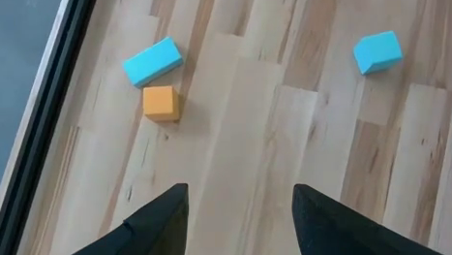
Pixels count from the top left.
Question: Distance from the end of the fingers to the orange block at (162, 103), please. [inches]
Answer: 8.9 in

